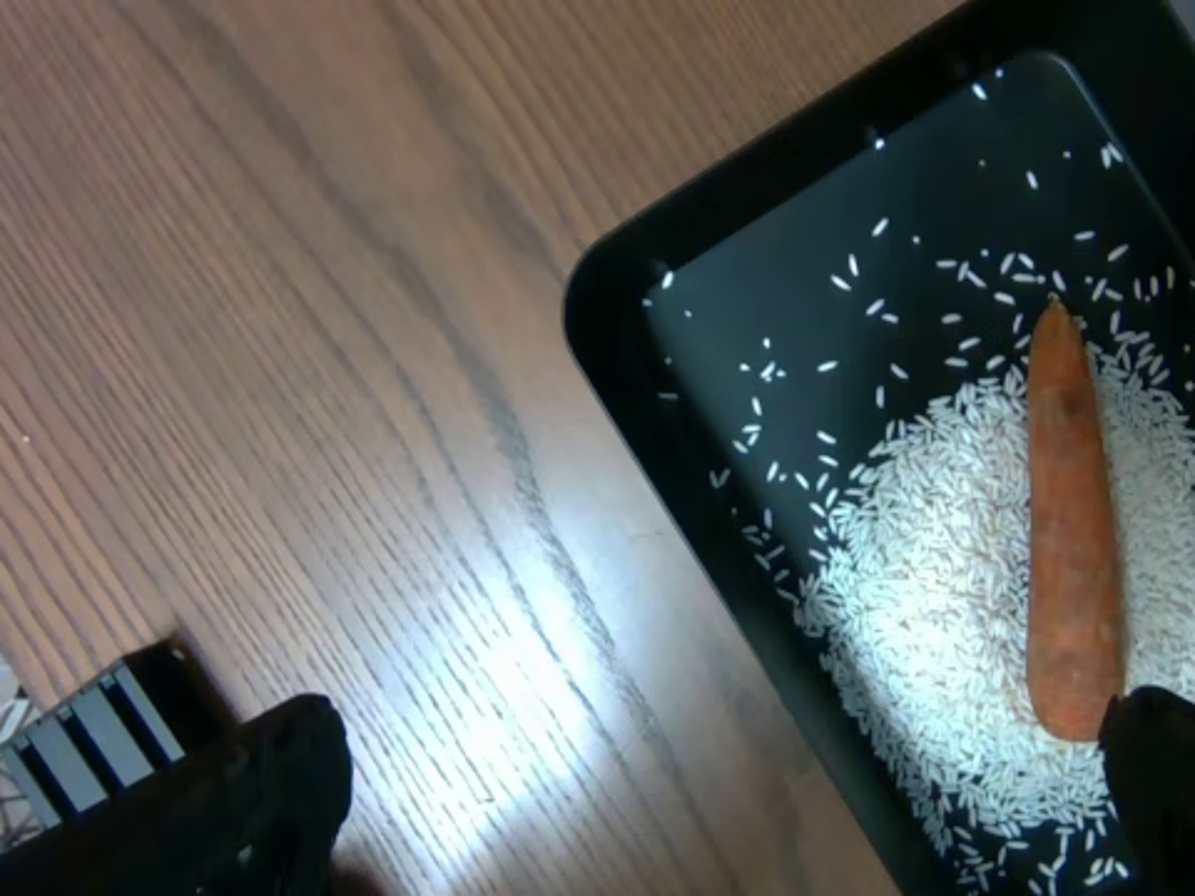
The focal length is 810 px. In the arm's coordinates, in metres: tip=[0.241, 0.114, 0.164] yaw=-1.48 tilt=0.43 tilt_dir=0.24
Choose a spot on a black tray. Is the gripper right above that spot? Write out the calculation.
Black tray: at (1193, 207)
Where the gripper would land: (751, 537)
Error right in the picture ≈ 0.132 m
Error up in the picture ≈ 0.103 m
Picture right, in the arm's axes = (cos(yaw), sin(yaw)) = (cos(-1.48), sin(-1.48)) = (0.091, -0.996)
Picture up, in the arm's axes = (-sin(yaw), cos(yaw)) = (0.996, 0.091)
Move = error right × picture right + error up × picture up = 0.132 × (0.091, -0.996) + 0.103 × (0.996, 0.091) = (0.115, -0.122) m
New position = tip + move = (0.241, 0.114) + (0.115, -0.122) = (0.356, -0.008) m
Length of the move = √(0.115² + (-0.122)²) = 0.168 m
Lined up (within 0.02 m)? 0.168 ≥ 0.02, so no
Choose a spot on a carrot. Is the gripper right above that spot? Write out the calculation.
Carrot: at (1076, 583)
Where the gripper would land: (751, 537)
Error right in the picture ≈ 0.095 m
Error up in the picture ≈ -0.008 m
Picture right, in the arm's axes = (cos(yaw), sin(yaw)) = (cos(-1.48), sin(-1.48)) = (0.091, -0.996)
Picture up, in the arm's axes = (-sin(yaw), cos(yaw)) = (0.996, 0.091)
Move = error right × picture right + error up × picture up = 0.095 × (0.091, -0.996) + (-0.008) × (0.996, 0.091) = (0.001, -0.095) m
New position = tip + move = (0.241, 0.114) + (0.001, -0.095) = (0.242, 0.019) m
Length of the move = √(0.001² + (-0.095)²) = 0.095 m
Lined up (within 0.02 m)? 0.095 ≥ 0.02, so no
